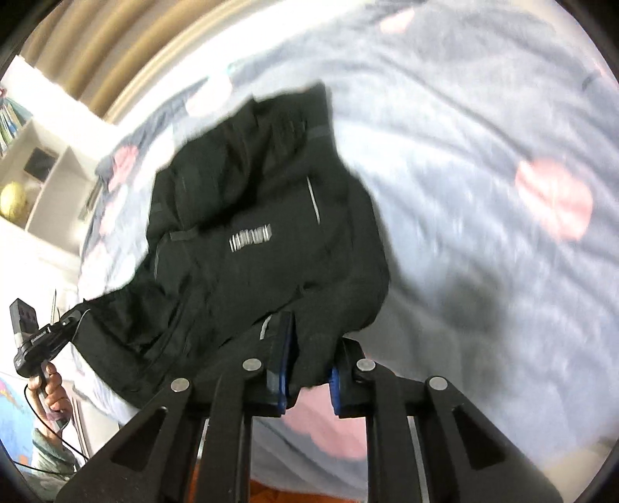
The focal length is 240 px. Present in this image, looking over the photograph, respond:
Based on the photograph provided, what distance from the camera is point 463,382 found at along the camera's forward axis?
176 millimetres

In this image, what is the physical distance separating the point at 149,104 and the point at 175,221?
0.782 metres

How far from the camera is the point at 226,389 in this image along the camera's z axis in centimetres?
6.3

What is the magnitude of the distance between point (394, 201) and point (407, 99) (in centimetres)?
22.6

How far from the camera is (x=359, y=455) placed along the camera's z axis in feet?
0.622

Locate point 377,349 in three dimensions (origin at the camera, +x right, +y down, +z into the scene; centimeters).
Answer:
(7.2, 9.6, 22.7)

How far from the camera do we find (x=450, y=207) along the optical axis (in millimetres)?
231

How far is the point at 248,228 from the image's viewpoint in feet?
1.146

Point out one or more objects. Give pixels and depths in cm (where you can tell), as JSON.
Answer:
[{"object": "pale striped logo", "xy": [250, 239], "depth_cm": 33.8}, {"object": "yellow ball", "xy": [14, 199]}, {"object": "white shelf", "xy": [43, 186]}]

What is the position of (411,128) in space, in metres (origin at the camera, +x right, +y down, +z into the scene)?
(0.158, -0.195, 0.302)

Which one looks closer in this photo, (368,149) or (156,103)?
(368,149)

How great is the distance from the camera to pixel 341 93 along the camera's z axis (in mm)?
404

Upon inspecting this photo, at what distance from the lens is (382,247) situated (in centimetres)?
25.5

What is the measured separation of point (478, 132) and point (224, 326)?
0.456 meters

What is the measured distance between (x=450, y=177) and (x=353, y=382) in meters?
0.268

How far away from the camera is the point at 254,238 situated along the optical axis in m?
0.335

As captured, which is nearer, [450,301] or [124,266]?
[450,301]
